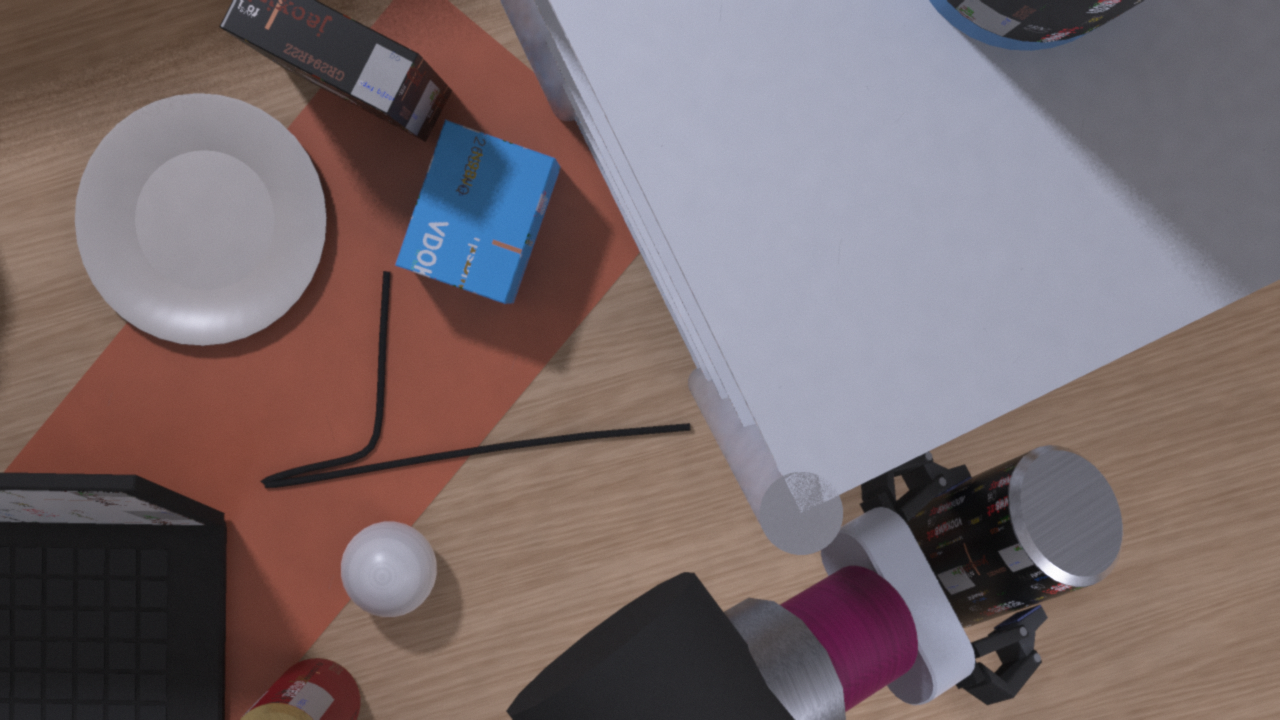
d_depth(the ball at (388,569), the can at (1021,534)) - 15.8 centimetres.
distance from the can at (1021,534) to the plate at (200,219) - 52.8 centimetres.
point-to-point distance the ball at (388,569)–pixel (934,664) - 33.7 centimetres.
